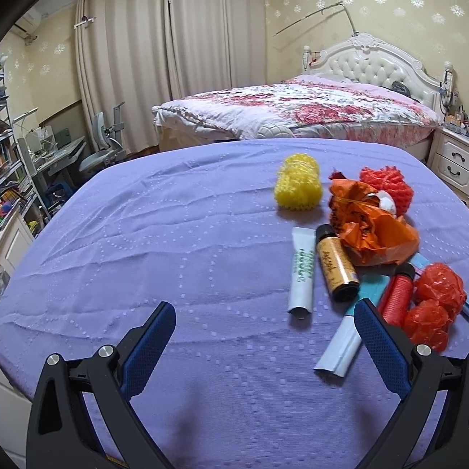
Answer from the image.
Please compare the red bottle at <398, 296> and the purple-covered table at <160, 231> and say which is nearer to the camera.
A: the red bottle B: the purple-covered table
A: the red bottle

What's the camera depth reading for the teal-and-white box at <347, 335>?
A: 203 millimetres B: 132 millimetres
B: 132 millimetres

Distance, the small white wad at <387, 202> to the crumpled red bag at <434, 306>?
A: 206 millimetres B: 56 millimetres C: 107 millimetres D: 395 millimetres
C: 107 millimetres

how wide the gold bottle at <334, 267> is?
A: 25 millimetres B: 14 millimetres
A: 25 millimetres

